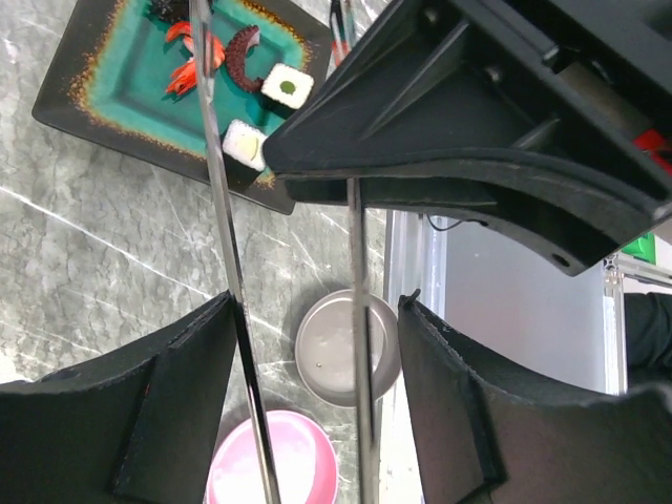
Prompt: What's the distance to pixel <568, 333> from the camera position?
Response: 653 millimetres

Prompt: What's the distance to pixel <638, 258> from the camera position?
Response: 833 millimetres

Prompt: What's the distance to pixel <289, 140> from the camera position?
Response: 142 millimetres

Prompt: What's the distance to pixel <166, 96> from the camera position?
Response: 340 millimetres

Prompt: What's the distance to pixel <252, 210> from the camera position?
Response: 384 millimetres

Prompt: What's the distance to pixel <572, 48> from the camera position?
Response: 110 millimetres

